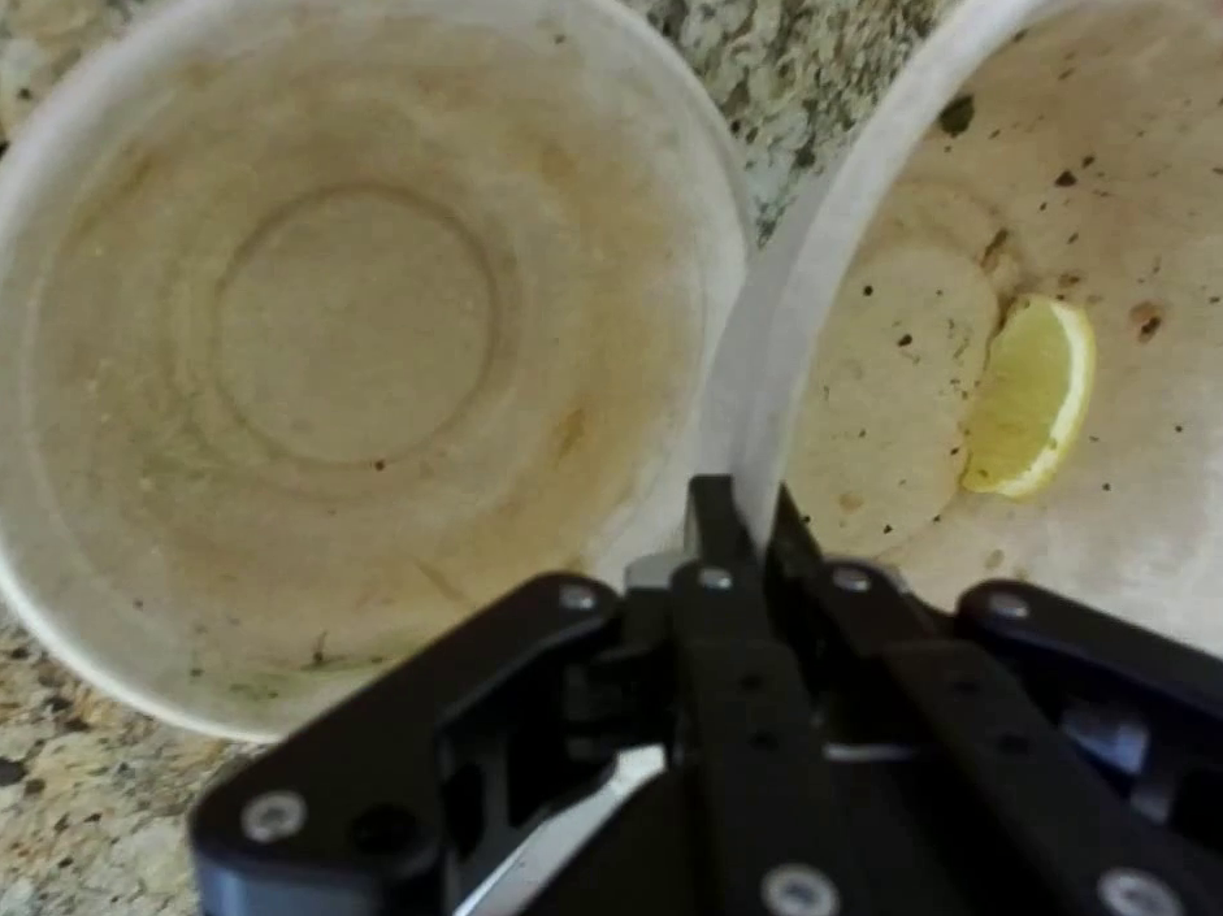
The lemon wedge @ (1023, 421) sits 25.1 centimeters from the camera.
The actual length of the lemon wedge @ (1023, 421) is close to 5.1 centimeters.
